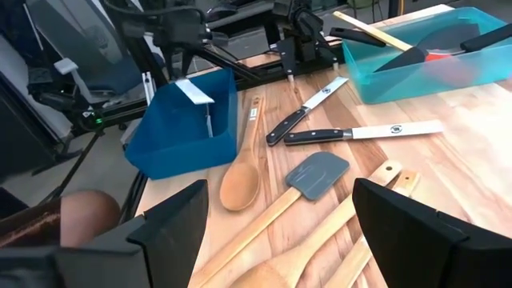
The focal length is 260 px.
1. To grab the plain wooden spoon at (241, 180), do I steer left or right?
Left
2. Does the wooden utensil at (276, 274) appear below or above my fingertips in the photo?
Below
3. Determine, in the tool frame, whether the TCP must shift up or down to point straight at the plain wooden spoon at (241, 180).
Down
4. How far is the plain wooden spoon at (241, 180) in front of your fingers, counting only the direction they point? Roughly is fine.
Approximately 0.27 m
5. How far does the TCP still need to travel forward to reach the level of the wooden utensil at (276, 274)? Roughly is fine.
Approximately 0.12 m
